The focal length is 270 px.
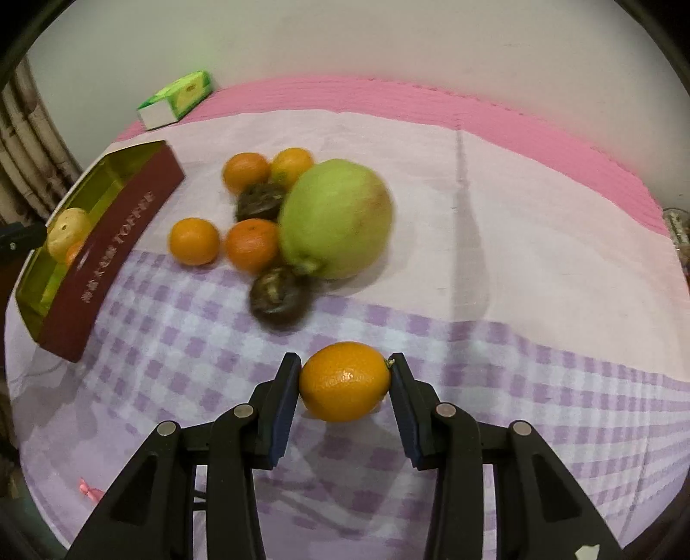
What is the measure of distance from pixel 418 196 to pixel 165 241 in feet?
0.715

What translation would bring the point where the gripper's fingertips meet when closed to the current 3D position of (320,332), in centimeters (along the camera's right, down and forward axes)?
(-1.4, -1.3, 2.1)

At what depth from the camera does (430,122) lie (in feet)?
0.857

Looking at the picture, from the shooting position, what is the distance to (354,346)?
4.14 inches

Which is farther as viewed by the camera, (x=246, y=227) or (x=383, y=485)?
(x=246, y=227)

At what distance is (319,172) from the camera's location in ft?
0.422

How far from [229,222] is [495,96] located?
1.438ft

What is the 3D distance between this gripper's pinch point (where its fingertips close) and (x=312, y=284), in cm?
5.0

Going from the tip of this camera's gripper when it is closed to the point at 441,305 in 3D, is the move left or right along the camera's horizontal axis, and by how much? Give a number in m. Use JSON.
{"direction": "right", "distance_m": 0.060}

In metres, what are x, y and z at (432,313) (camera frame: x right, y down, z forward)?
(0.054, 0.013, 0.153)

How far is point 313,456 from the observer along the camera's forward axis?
0.119m

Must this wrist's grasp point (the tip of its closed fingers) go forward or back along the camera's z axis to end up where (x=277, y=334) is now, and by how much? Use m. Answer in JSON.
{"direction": "forward", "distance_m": 0.021}

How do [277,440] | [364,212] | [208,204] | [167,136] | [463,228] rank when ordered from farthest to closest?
[167,136], [208,204], [463,228], [364,212], [277,440]

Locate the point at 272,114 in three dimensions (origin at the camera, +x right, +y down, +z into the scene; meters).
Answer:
(-0.093, -0.235, 0.286)

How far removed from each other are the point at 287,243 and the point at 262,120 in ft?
0.830

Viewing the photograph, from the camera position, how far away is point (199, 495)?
0.100 metres

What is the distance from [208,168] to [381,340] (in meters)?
0.248

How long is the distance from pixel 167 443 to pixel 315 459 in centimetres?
8.4

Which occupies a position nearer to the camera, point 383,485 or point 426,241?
point 383,485

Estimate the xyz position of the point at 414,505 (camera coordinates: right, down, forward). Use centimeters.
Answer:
(3.7, 11.2, 10.2)

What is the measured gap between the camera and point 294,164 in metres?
0.180

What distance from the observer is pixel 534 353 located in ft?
0.442

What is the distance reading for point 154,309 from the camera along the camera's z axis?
0.160 meters

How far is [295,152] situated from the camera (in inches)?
7.22

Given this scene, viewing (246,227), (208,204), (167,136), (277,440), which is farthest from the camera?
(167,136)

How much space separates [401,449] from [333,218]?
121 millimetres

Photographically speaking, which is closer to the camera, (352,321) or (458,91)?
(352,321)
